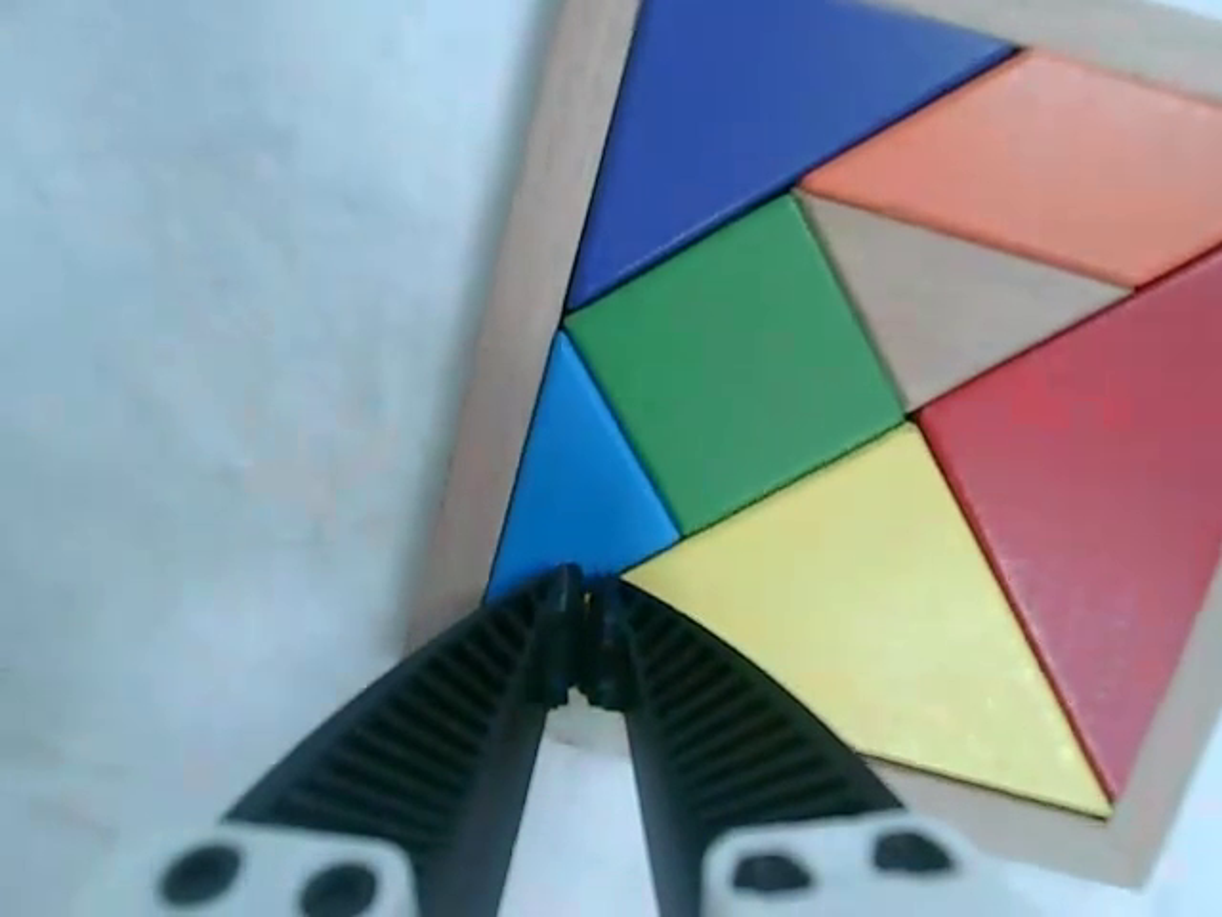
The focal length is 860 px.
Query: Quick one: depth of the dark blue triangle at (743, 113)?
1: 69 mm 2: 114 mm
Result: 2: 114 mm
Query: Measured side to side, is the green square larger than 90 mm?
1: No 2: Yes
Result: 1: No
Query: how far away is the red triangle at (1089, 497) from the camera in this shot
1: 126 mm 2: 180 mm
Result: 1: 126 mm
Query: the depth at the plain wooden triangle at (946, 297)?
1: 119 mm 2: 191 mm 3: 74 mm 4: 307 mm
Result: 1: 119 mm
